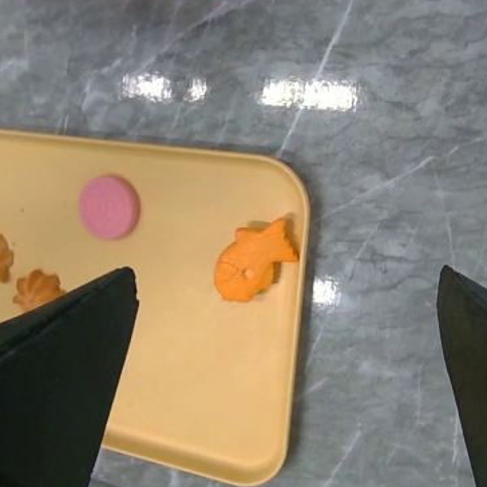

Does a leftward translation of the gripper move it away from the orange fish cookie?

no

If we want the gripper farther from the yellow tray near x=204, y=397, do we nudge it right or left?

right

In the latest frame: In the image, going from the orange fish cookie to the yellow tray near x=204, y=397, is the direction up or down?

down

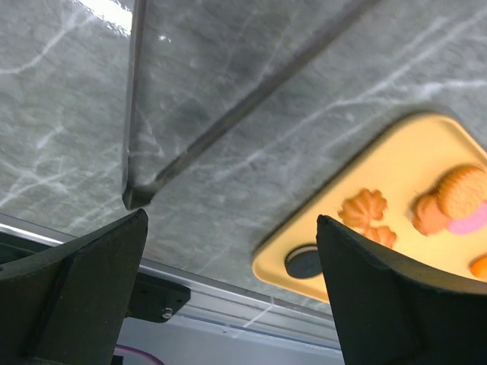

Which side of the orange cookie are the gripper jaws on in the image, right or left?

left

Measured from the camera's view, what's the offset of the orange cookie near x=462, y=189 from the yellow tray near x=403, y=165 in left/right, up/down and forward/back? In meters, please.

0.050 m to the right, 0.020 m down and 0.001 m forward

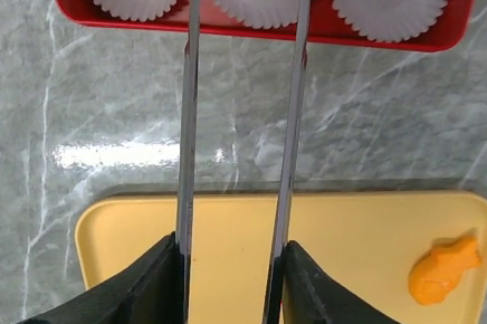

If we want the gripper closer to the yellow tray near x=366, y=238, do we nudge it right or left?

right

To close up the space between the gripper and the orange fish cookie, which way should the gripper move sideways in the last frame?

right

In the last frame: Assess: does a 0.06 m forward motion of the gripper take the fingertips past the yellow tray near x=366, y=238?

no

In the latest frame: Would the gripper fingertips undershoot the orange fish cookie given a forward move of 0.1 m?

no

